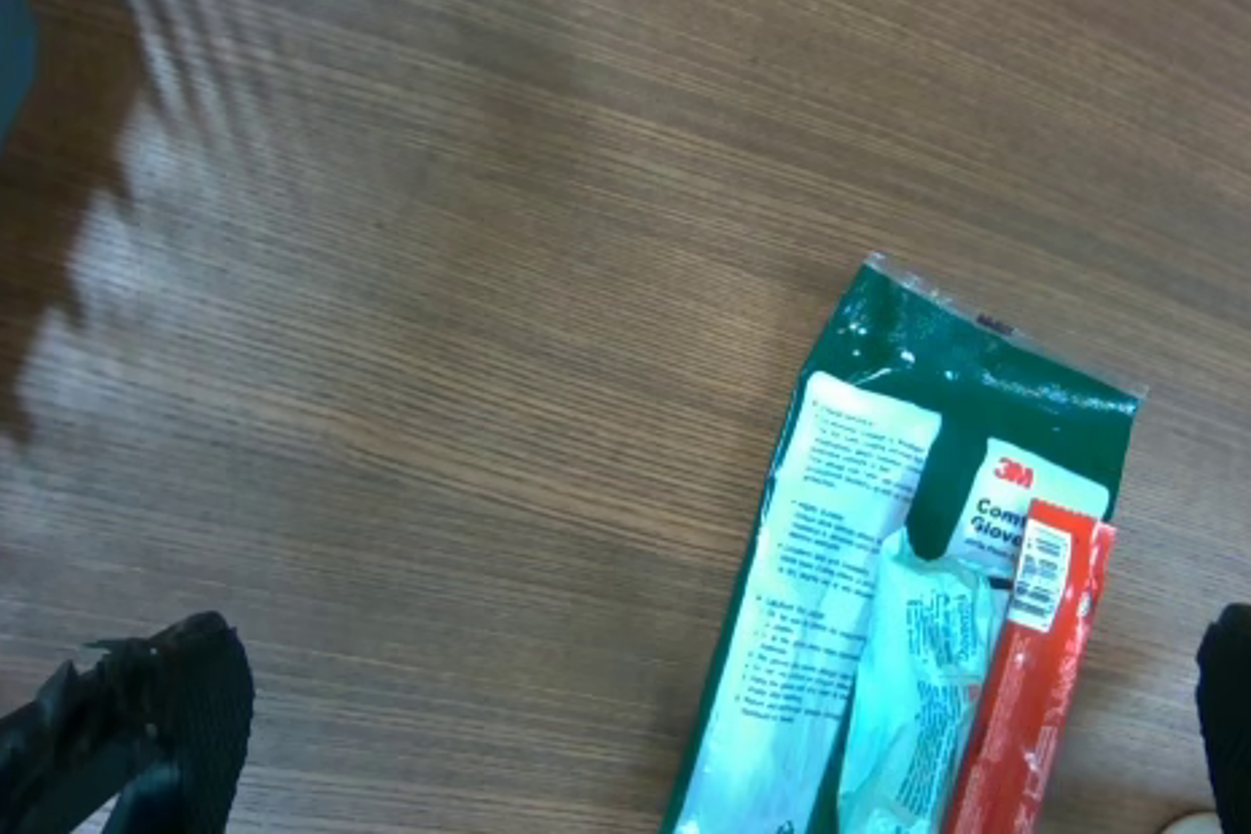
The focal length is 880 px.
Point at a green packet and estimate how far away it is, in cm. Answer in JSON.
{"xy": [948, 429], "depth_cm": 31.3}
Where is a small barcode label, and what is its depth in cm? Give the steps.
Location: (1045, 563)
Edges: (1031, 629), (1051, 528)
Size in pixels = sqrt((1051 - 1031)^2 + (629 - 528)^2) = 103 px
Actual size ≈ 3.2 cm
Depth = focal length * actual size / size in pixels = 880 * 3.2 / 103 = 27.3 cm
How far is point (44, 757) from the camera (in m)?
0.07
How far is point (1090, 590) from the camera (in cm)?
28.2
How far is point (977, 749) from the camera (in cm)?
27.0
